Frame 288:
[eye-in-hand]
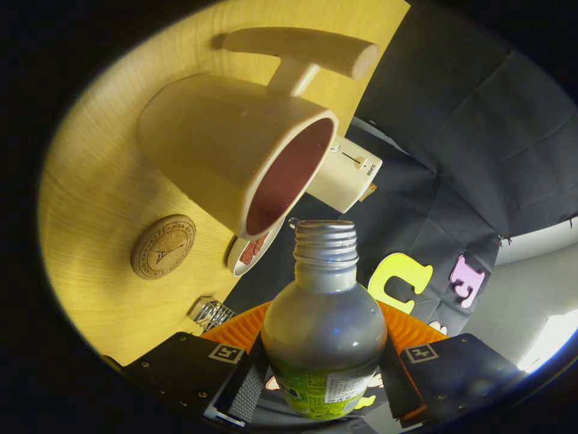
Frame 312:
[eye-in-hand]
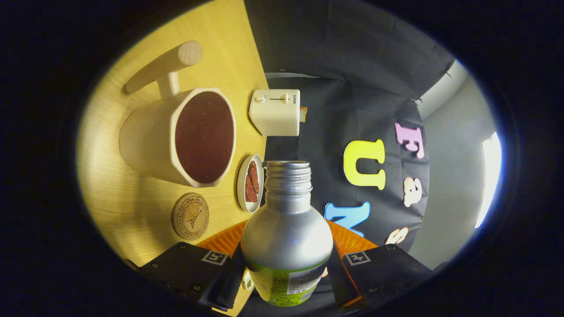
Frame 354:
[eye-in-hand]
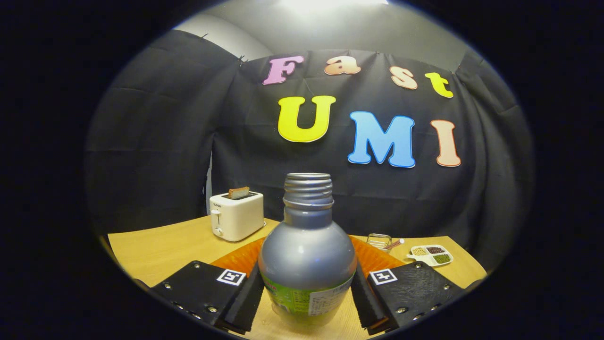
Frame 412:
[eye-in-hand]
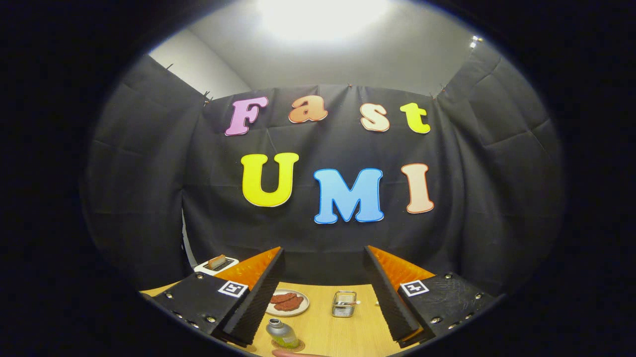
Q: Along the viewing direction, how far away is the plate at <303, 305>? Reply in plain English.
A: It's 0.406 m away.
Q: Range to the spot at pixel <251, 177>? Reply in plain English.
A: The spot at pixel <251, 177> sits about 0.777 m away.
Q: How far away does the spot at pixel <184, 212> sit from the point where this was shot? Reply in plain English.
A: 0.760 m, roughly.
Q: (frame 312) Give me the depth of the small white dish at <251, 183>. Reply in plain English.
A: Depth: 0.388 m.
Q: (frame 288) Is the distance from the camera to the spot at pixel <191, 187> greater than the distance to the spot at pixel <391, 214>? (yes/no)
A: No.
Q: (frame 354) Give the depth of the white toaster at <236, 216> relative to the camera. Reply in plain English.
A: Somewhere near 0.434 m.
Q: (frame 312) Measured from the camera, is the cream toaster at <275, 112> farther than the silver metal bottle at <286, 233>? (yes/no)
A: Yes.
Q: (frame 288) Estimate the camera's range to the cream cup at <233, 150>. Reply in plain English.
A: Roughly 0.058 m.
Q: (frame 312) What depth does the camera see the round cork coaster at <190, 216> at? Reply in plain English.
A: The camera is 0.162 m from the round cork coaster at <190, 216>.
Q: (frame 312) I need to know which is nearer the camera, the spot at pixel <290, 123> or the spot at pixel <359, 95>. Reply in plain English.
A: The spot at pixel <290, 123>.
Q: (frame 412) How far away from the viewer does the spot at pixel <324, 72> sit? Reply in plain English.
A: It's 1.686 m away.
